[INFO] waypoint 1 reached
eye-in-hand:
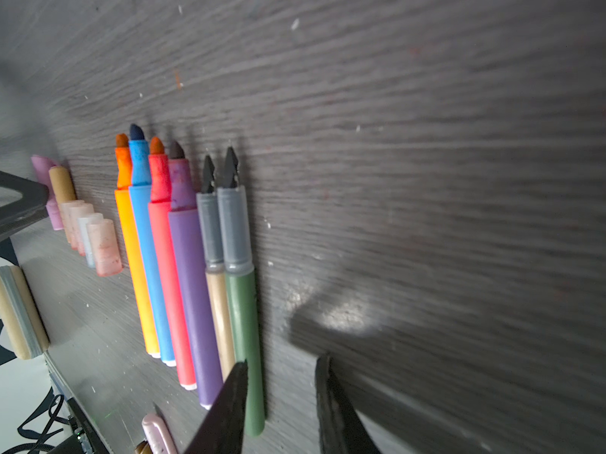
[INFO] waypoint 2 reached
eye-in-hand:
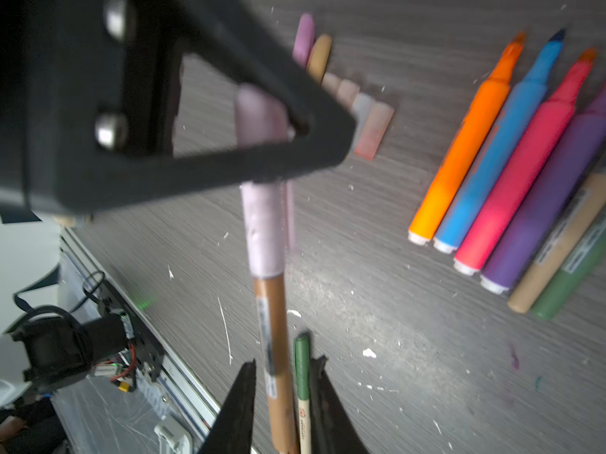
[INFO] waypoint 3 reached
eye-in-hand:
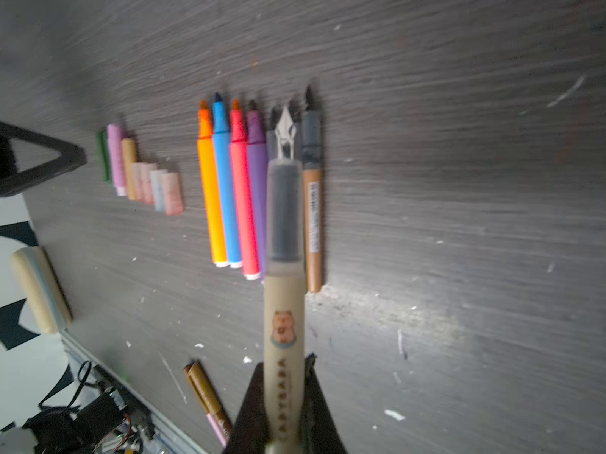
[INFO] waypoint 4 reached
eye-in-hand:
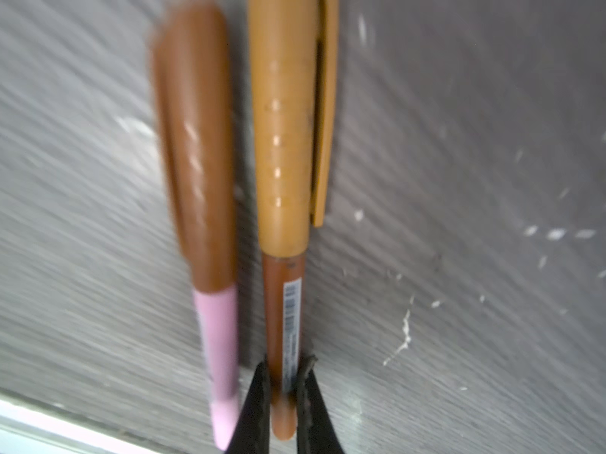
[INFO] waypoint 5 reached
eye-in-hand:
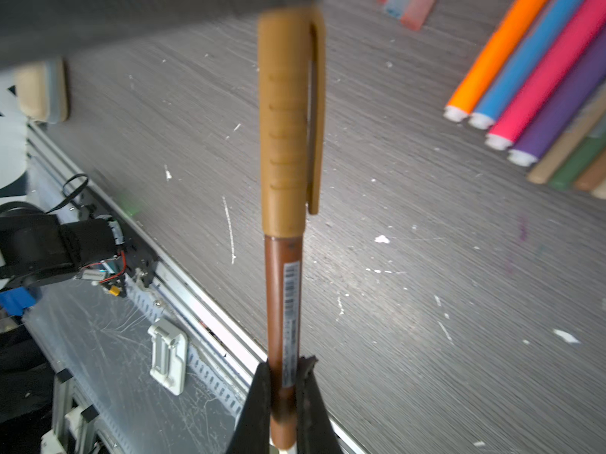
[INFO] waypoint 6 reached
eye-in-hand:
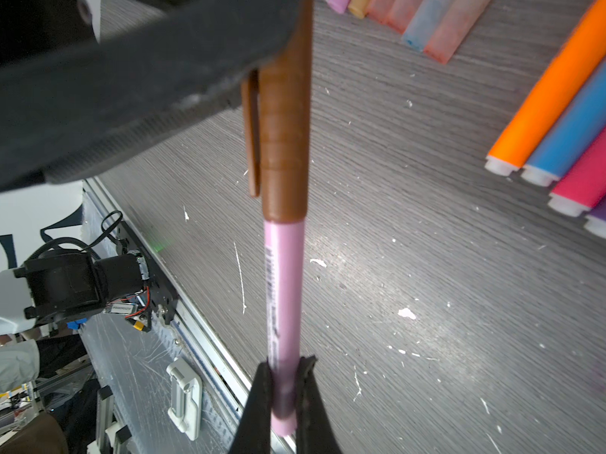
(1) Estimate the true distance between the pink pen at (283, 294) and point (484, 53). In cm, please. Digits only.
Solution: 16.3
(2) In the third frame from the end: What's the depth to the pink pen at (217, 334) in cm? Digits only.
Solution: 7.3
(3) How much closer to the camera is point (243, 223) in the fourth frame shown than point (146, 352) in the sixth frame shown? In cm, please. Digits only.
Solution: 38.7
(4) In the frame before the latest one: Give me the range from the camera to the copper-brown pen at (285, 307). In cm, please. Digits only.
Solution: 7.3
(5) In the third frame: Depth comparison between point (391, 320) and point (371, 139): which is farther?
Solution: point (391, 320)
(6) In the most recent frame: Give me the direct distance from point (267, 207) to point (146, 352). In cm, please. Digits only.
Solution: 53.6
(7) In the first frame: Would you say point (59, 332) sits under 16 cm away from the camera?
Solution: No
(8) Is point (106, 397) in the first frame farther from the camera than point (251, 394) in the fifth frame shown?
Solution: Yes
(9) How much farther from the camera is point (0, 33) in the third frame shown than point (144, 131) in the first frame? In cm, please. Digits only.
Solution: 21.6
